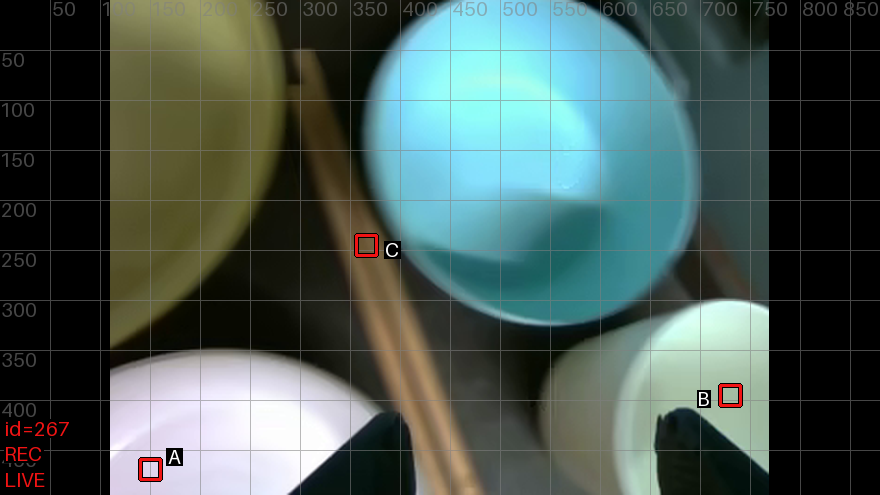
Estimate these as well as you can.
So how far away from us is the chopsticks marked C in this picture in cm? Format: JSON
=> {"value_cm": 22.5}
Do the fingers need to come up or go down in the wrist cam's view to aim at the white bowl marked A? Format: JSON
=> {"value": "down"}
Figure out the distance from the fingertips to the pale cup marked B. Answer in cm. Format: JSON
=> {"value_cm": 12.7}
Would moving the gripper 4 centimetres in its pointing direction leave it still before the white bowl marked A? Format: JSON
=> {"value": true}
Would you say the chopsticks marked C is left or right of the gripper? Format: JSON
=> {"value": "left"}
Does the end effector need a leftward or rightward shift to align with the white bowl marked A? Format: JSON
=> {"value": "left"}
